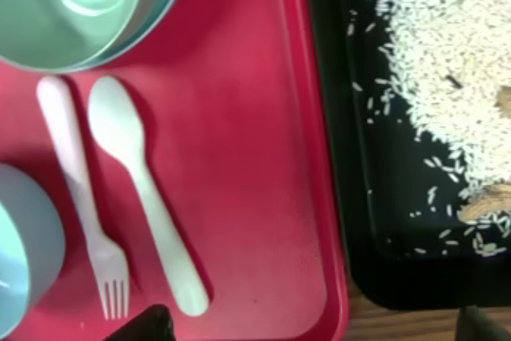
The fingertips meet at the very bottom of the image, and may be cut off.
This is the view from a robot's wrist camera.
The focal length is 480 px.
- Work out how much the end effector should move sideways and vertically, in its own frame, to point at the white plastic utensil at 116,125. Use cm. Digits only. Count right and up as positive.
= (-11.8, -3.2)
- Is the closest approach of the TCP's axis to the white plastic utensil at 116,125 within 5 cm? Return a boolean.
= False
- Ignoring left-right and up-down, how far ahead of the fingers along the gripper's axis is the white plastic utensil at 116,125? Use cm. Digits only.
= 19.2
